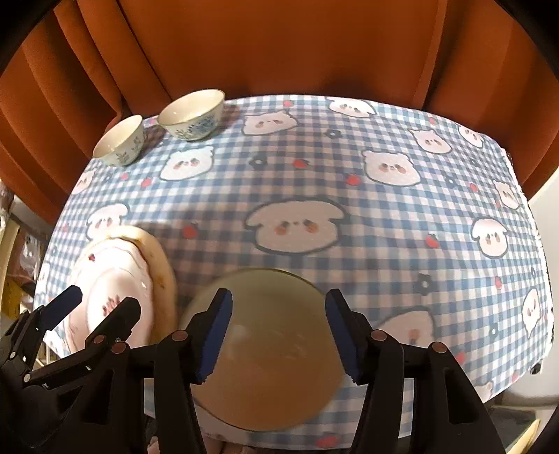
Who's closer to the camera, the olive-green plate at (276, 335) or pixel (451, 315)?
=> the olive-green plate at (276, 335)
Need depth of pixel (300, 81) from the camera.
=> 35.9 cm
Looking at this photo, what's the depth of pixel (265, 391)?
=> 12.4 cm
How far away does pixel (119, 100) sit from the point where this was shot?
=> 32.4 cm
In this picture, how far from the camera is pixel (383, 73)?
=> 30.2 cm
Say how far pixel (265, 391) is from the olive-green plate at (276, 335).
=> 4.4 cm
Would you say pixel (93, 225) or pixel (383, 85) is farther from the camera?
=> pixel (383, 85)
